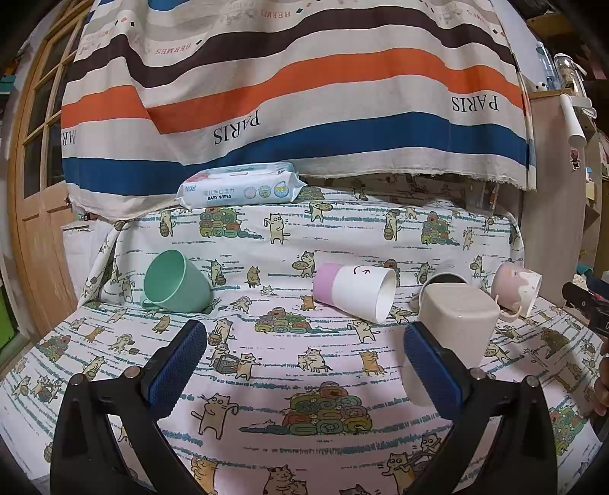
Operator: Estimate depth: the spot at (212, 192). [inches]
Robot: 13.7
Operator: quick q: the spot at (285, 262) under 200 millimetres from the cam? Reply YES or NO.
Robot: NO
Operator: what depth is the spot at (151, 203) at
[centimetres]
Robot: 35.5
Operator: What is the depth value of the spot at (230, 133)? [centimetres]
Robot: 41.4
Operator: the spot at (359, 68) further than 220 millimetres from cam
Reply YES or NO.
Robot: YES
